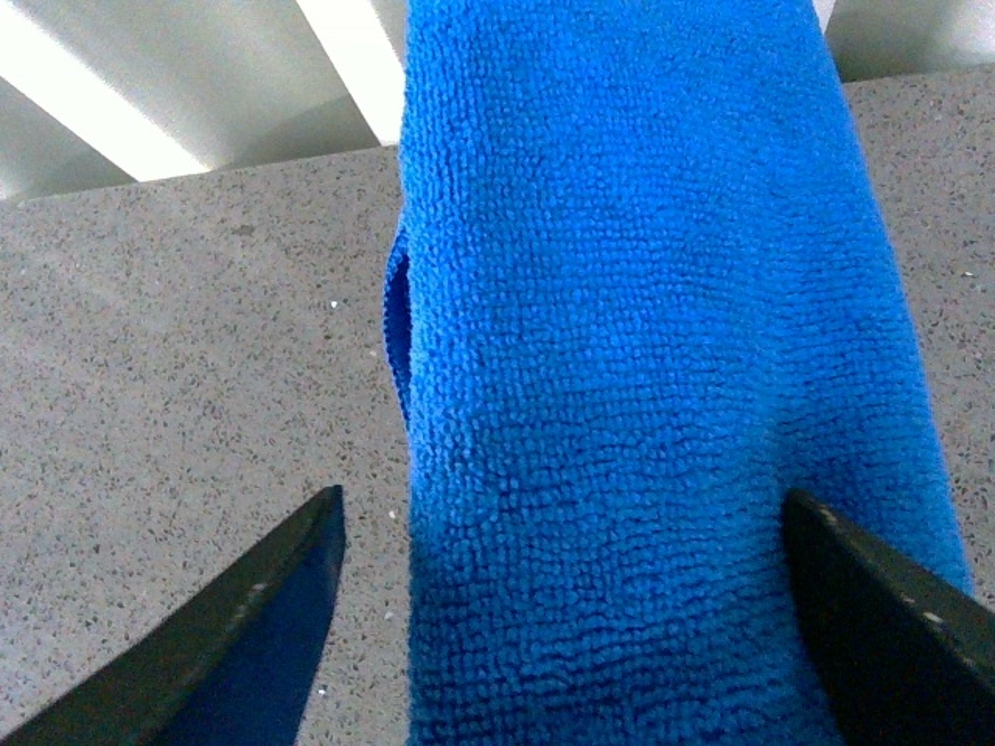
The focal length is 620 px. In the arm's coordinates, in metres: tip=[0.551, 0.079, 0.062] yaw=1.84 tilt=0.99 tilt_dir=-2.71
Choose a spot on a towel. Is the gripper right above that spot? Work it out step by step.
Towel: at (655, 406)
Going straight down, the gripper lands at: (551, 512)
Error right in the image: about 0.018 m
Error up in the image: about 0.012 m
Image right, in the arm's axes = (cos(yaw), sin(yaw)) = (cos(1.84), sin(1.84)) = (-0.266, 0.964)
Image up, in the arm's axes = (-sin(yaw), cos(yaw)) = (-0.964, -0.266)
Move = error right * image right + error up * image up = 0.018 * (-0.266, 0.964) + 0.012 * (-0.964, -0.266) = (-0.016, 0.014) m
Target = tip + move = (0.551, 0.079) + (-0.016, 0.014) = (0.535, 0.093) m
Distance to move = sqrt((-0.016)^2 + 0.014^2) = 0.021 m
Lined up (within 0.02 m)? 0.021 >= 0.02, so no
